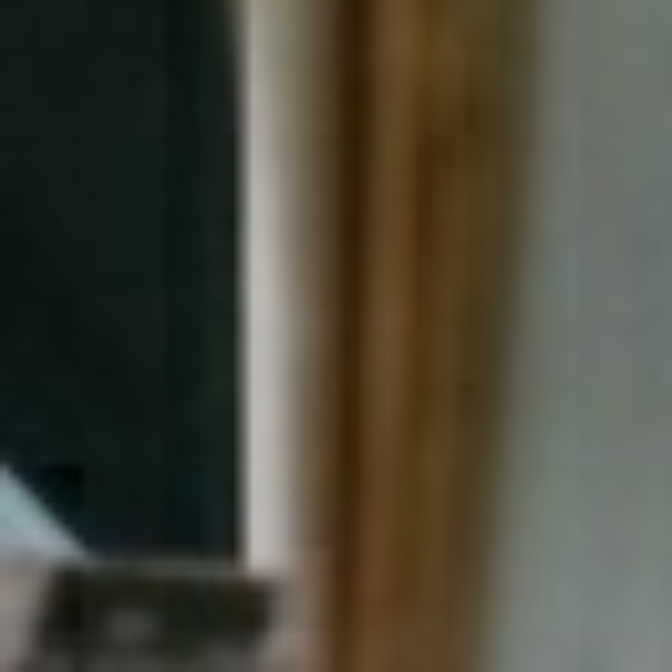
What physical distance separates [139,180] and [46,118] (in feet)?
0.155

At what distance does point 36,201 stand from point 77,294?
46 millimetres

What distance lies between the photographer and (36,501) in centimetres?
55.0

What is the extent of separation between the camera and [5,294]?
73.0 centimetres

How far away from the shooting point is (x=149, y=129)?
0.674 meters

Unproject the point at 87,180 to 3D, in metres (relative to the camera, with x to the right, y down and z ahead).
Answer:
(-0.108, -0.067, 0.694)

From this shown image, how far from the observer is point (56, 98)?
68.0 centimetres

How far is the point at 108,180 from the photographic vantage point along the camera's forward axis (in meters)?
0.691

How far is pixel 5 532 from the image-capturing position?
53.6 centimetres

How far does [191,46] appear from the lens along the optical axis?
65.2cm

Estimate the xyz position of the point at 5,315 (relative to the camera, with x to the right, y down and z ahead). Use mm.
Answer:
(-154, -9, 734)

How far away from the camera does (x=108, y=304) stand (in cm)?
71.7

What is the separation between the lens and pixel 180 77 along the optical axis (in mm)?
659

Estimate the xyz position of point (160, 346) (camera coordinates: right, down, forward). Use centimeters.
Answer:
(-8.0, 0.5, 71.7)

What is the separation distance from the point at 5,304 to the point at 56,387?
1.80 inches
